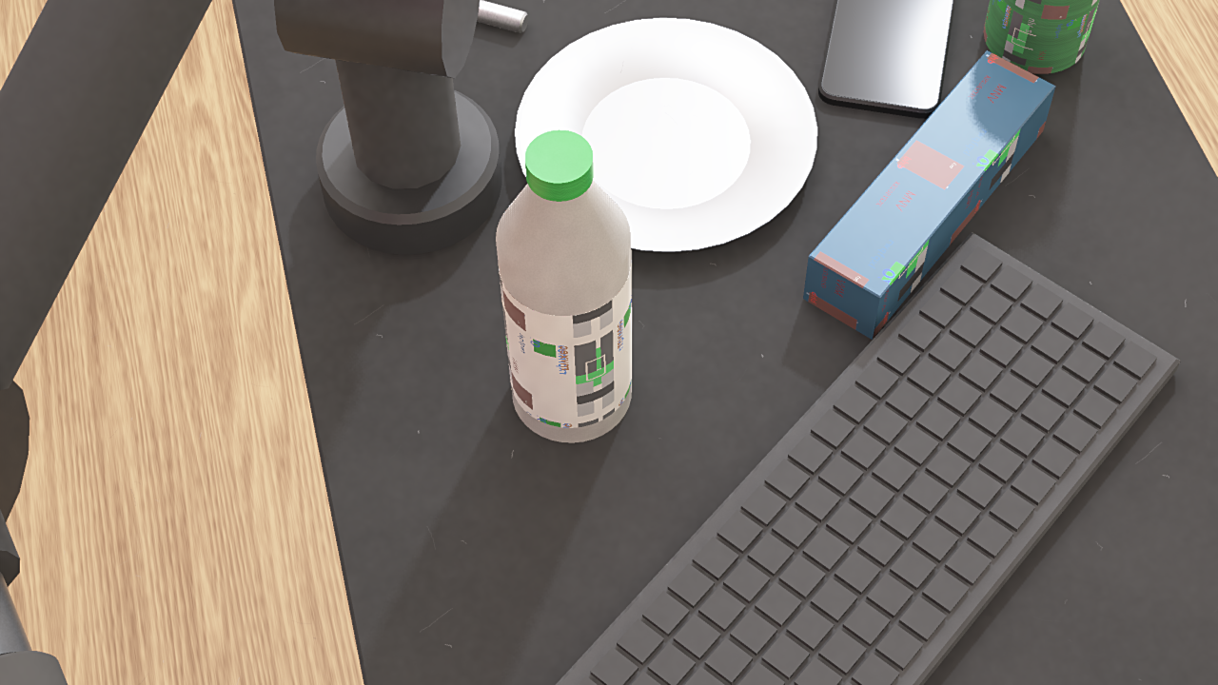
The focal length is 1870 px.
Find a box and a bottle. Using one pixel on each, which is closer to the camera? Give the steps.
Box: pixel (927, 194), depth: about 99.6 cm
Bottle: pixel (566, 294), depth: about 85.0 cm
Comparison: 85.0 < 99.6
Closer to the camera: bottle
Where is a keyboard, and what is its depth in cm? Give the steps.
Location: (895, 493)
Opposite edges: (779, 441), (974, 620)
Apparent size = sqrt((974 - 779)^2 + (620 - 441)^2) = 265 px
Real size: about 13.2 cm
Distance from the camera = focal length * real size / apparent size = 1870 * 13.2 / 265 = 93.1 cm
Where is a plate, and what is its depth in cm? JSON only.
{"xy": [678, 127], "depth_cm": 107.1}
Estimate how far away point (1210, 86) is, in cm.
203.6
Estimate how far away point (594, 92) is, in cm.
108.2
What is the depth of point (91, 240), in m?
1.940
